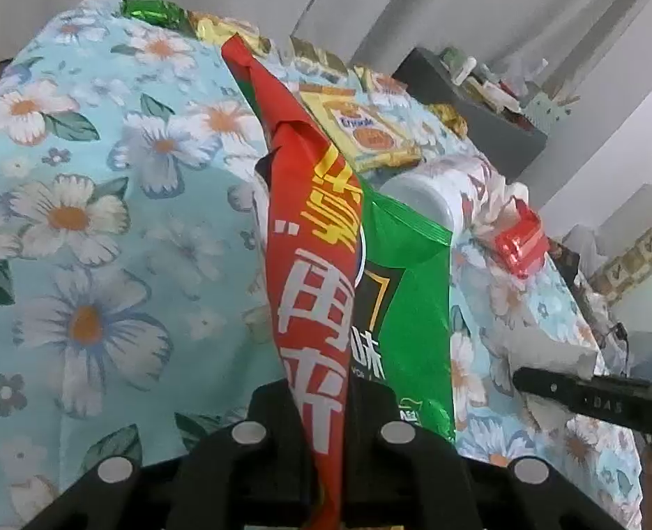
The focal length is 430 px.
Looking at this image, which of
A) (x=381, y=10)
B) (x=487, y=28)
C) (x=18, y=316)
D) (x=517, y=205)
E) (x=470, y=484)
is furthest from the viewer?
(x=487, y=28)

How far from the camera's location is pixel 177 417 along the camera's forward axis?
0.17 meters

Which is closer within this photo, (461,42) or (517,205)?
(517,205)

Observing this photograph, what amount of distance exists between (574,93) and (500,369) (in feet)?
5.16

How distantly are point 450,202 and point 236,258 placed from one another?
0.15 metres

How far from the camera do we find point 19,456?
11.9 cm

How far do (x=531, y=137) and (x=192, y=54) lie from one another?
53.81 inches

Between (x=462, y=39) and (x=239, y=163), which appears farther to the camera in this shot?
(x=462, y=39)

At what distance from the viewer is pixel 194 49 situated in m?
0.36

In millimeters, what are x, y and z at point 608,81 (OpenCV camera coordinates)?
(1116, -709, 1310)

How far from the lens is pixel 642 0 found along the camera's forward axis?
1.13 m

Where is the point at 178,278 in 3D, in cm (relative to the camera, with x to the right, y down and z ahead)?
(-7.4, 0.7, 20.8)

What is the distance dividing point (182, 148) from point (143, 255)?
0.314 feet

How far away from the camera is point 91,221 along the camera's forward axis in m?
0.20

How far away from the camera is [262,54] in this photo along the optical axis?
16.56 inches

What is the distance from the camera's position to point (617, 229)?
69.72 inches

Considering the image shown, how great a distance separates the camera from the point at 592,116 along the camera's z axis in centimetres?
137.5

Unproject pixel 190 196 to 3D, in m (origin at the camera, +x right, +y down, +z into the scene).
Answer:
(-0.081, -0.040, 0.246)

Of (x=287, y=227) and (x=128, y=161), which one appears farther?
(x=128, y=161)

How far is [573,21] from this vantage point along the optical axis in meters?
1.31

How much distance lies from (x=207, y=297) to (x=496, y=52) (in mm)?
1632

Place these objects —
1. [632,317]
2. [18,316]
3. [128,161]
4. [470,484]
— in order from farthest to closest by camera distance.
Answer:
1. [632,317]
2. [128,161]
3. [18,316]
4. [470,484]

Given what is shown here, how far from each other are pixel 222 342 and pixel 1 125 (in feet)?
0.64
